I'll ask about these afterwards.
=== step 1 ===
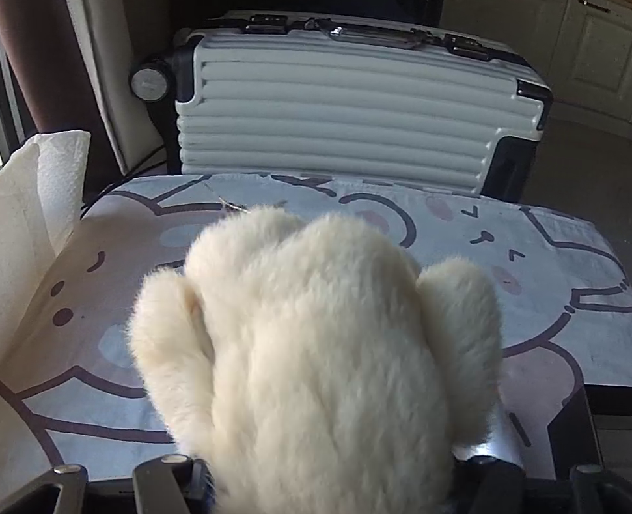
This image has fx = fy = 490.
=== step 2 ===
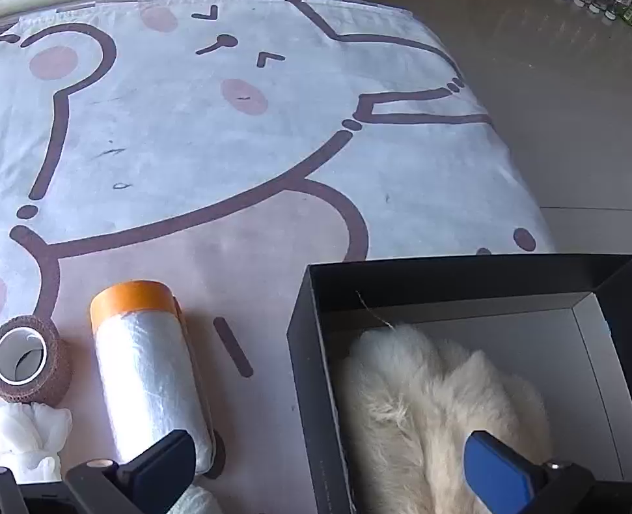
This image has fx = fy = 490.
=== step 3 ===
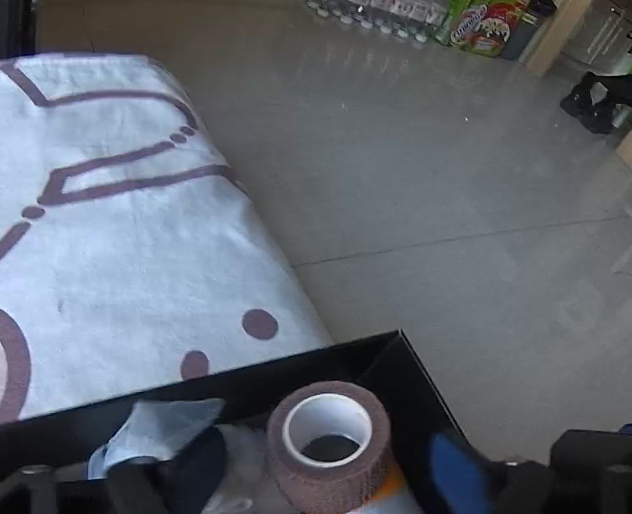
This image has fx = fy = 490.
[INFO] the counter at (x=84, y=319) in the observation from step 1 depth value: 46 cm
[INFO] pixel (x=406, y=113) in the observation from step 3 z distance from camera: 91 cm
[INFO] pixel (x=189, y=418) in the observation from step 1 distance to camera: 11 cm
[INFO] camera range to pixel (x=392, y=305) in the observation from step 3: 54 cm
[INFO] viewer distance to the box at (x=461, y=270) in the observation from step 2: 22 cm
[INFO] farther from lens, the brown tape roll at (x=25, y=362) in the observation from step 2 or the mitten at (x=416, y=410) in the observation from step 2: the brown tape roll
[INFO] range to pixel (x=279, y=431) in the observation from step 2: 23 cm
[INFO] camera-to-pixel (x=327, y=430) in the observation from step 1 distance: 9 cm
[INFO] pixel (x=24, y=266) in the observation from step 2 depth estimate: 25 cm
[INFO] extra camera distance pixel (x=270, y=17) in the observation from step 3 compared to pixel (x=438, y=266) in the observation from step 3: 44 cm
